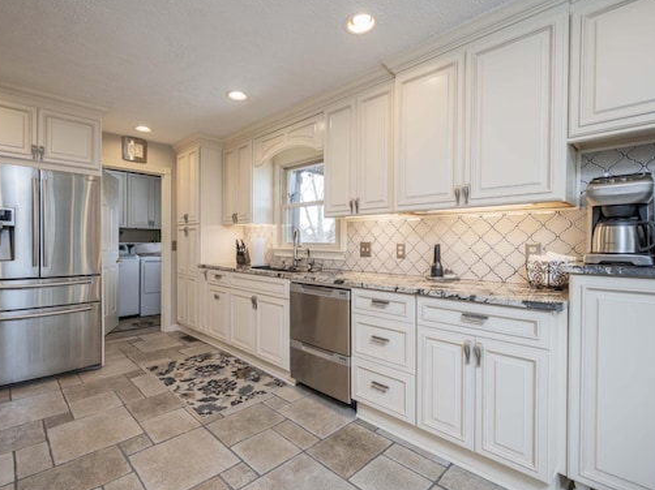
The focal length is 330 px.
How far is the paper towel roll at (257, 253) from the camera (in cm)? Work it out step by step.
Edge pixels: (256, 237), (258, 266)
True size ≈ 32.5 cm
Size in pixels = √((258 - 256)² + (266 - 237)²) = 29 px
Distance from the camera = focal length × true size / size in pixels = 330 × 32.5 / 29 = 369.8 cm
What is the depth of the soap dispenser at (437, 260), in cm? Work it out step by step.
Edge pixels: (437, 243), (437, 278)
True size ≈ 23.7 cm
Size in pixels = 278 - 243 = 35 px
Distance from the camera = focal length × true size / size in pixels = 330 × 23.7 / 35 = 223.5 cm
